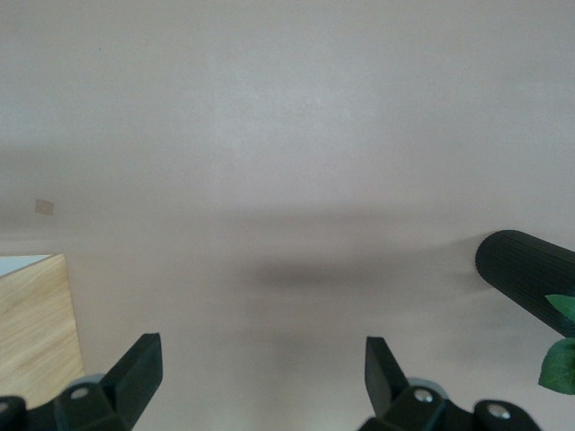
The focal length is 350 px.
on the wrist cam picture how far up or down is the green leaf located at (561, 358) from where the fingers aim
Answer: down: 9.7 centimetres
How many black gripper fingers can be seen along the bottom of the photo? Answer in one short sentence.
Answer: There are two black gripper fingers.
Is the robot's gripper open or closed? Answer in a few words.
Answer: Open, with nothing held
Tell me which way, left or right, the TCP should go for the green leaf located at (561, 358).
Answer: right
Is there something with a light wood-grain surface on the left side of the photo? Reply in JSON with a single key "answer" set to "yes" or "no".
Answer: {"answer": "yes"}
